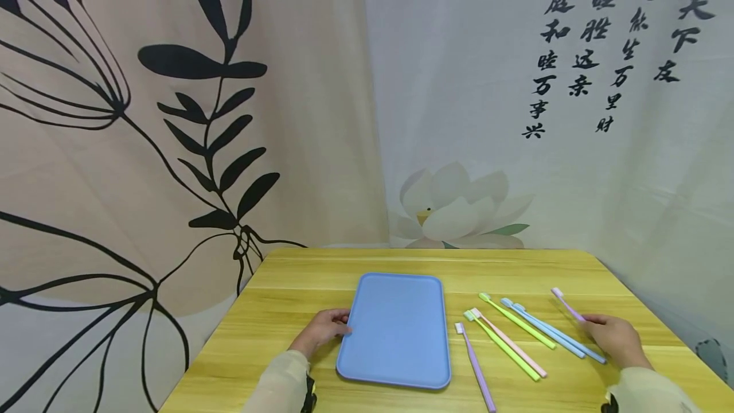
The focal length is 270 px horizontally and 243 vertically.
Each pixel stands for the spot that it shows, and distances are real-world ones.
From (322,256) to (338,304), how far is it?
0.214m

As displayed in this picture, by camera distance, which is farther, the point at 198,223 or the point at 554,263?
the point at 554,263

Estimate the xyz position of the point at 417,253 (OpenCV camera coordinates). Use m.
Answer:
(0.140, 0.160, 0.854)

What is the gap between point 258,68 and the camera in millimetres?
613

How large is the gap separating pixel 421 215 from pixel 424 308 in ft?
0.940

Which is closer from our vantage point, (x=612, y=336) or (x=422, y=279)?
(x=612, y=336)

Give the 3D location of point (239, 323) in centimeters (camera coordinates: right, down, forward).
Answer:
(-30.8, 30.0, 63.6)

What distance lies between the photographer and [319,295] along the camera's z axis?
71.4cm

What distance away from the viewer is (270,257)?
2.819 feet

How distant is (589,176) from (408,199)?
44.8 centimetres

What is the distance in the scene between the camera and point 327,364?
0.543 metres

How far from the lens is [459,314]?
63.1 centimetres

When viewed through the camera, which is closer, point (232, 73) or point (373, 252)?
point (232, 73)

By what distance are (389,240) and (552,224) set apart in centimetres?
46.8

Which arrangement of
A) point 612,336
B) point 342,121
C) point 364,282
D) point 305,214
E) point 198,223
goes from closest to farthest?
1. point 612,336
2. point 198,223
3. point 342,121
4. point 364,282
5. point 305,214

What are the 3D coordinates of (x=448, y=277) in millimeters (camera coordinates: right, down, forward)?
(207, 213, 747)

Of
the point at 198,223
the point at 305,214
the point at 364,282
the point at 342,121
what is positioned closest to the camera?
the point at 198,223

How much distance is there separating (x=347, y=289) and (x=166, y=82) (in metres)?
0.644

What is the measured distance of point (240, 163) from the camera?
0.711m

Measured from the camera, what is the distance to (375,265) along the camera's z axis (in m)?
0.806

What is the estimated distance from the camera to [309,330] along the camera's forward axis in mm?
530

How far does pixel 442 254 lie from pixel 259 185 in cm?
58.2

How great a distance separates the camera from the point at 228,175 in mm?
699
